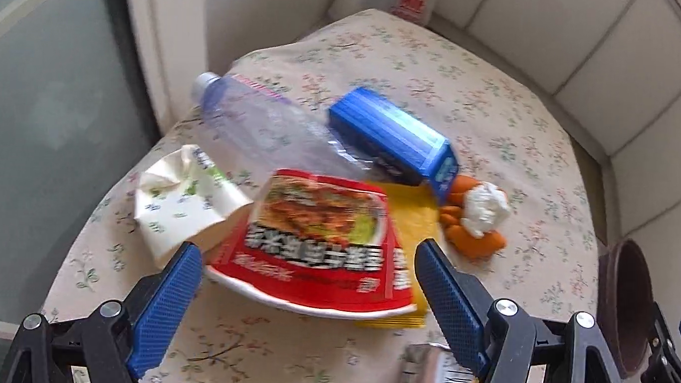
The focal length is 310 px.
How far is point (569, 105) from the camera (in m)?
0.81
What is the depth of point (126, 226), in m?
0.23
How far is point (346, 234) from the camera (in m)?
0.18
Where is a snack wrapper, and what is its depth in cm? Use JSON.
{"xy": [315, 247], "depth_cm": 18.0}
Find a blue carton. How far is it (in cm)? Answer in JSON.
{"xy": [366, 121], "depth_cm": 28.1}
